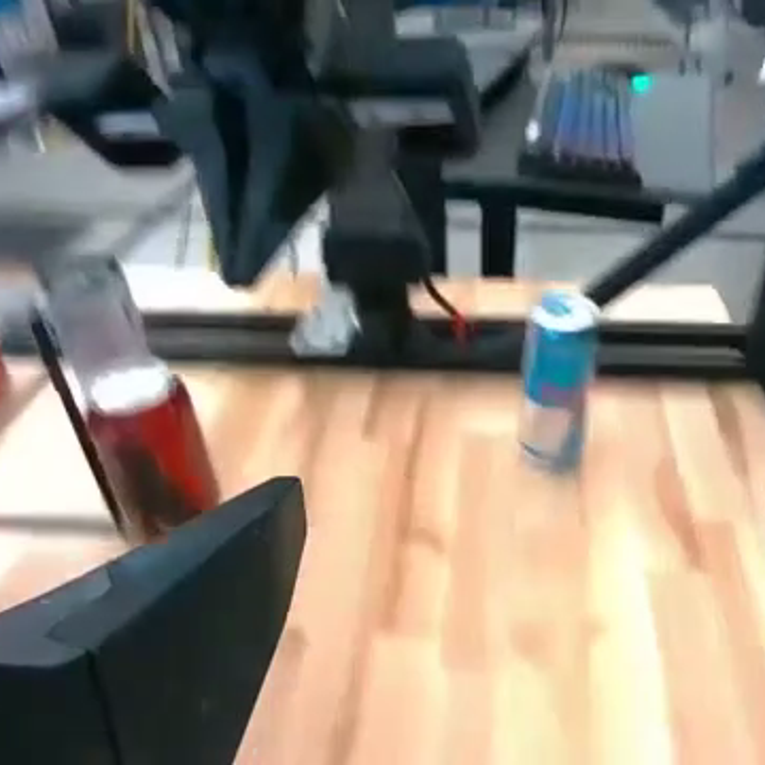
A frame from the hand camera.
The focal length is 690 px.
If the silver-and-blue can at pixel (555, 360) slid sideways at a constant speed, which way, right or left, would get it out of the photo later? Answer in JSON. Answer: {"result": "left"}
If the silver-and-blue can at pixel (555, 360) were pushed directly away from the red can at pixel (141, 411), would it move to the left or right in the image? Answer in JSON. Answer: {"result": "right"}
